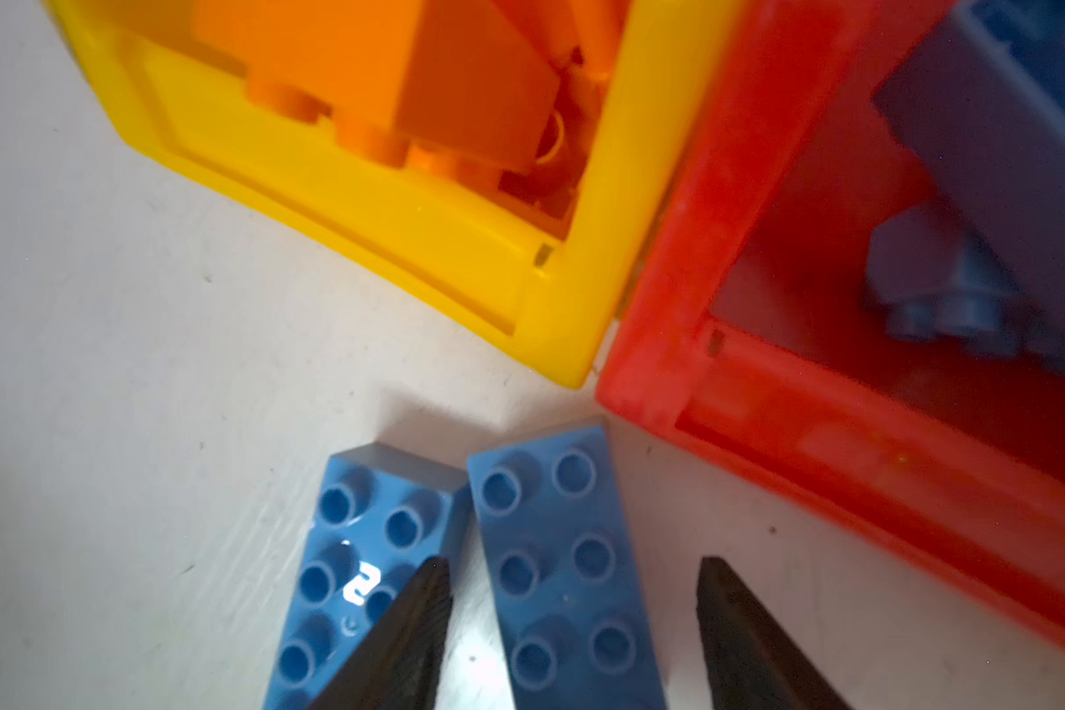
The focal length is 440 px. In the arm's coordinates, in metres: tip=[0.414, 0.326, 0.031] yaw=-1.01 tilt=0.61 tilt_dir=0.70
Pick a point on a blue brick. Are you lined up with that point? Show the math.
Blue brick: at (562, 587)
Going straight down, the gripper lands at: (575, 583)
Gap right in the image ~ -0.002 m
Gap up in the image ~ 0.000 m
Image right, in the arm's axes = (cos(yaw), sin(yaw)) = (cos(-1.01), sin(-1.01)) = (0.532, -0.847)
Image up, in the arm's axes = (-sin(yaw), cos(yaw)) = (0.847, 0.532)
Move = gap right * image right + gap up * image up = -0.002 * (0.532, -0.847) + 0.000 * (0.847, 0.532) = (-0.001, 0.002) m
Goal = tip + move = (0.414, 0.326) + (-0.001, 0.002) = (0.413, 0.328) m
Length of the move = sqrt((-0.001)**2 + 0.002**2) = 0.002 m
Lined up (within 0.02 m)? 0.002 < 0.02, so yes
